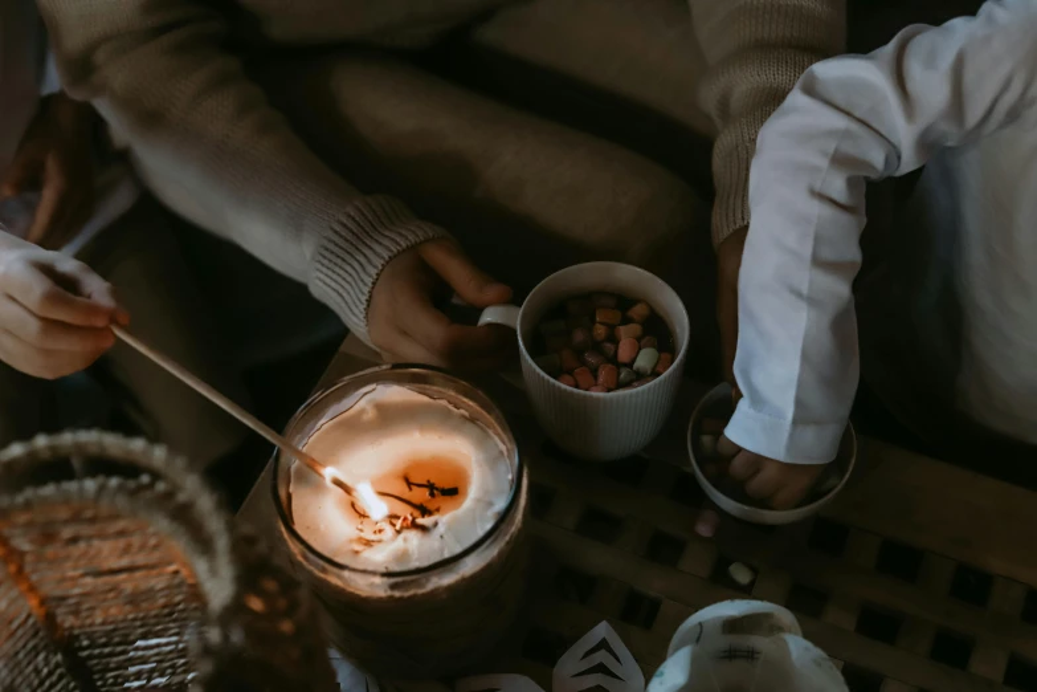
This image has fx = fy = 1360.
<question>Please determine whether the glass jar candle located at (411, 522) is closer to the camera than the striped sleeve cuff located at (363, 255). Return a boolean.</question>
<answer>true</answer>
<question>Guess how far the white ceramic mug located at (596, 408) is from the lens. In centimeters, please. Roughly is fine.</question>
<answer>71 cm</answer>
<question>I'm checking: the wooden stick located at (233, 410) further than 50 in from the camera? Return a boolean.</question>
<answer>false</answer>
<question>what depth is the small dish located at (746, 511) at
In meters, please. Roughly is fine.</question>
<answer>0.73 m</answer>
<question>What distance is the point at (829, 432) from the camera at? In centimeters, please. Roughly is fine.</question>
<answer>75 cm</answer>
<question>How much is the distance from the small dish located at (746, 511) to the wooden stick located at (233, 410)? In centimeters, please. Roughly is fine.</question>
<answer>28 cm</answer>
